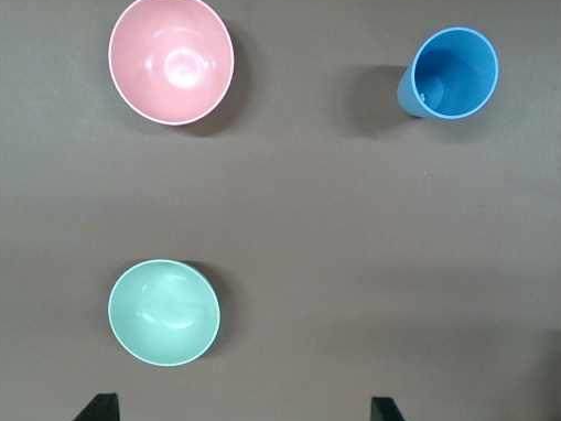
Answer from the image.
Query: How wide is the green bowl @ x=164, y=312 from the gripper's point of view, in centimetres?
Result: Approx. 13.5 centimetres
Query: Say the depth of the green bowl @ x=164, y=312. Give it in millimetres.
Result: Approx. 557 millimetres
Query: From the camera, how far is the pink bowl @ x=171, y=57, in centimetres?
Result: Approx. 49.7 centimetres
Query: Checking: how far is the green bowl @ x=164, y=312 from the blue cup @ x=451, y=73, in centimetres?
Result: Approx. 45.0 centimetres
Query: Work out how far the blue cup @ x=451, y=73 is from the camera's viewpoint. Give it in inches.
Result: Approx. 18.8 inches
